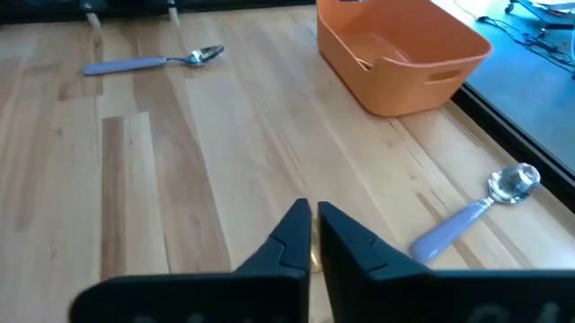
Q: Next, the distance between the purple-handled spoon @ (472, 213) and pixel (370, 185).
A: 3.7 inches.
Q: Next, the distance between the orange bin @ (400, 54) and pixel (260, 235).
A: 13.6 inches.
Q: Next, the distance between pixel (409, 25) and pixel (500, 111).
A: 6.7 inches.
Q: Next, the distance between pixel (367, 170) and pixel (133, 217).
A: 8.4 inches.
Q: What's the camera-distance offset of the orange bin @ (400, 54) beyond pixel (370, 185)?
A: 5.9 inches.
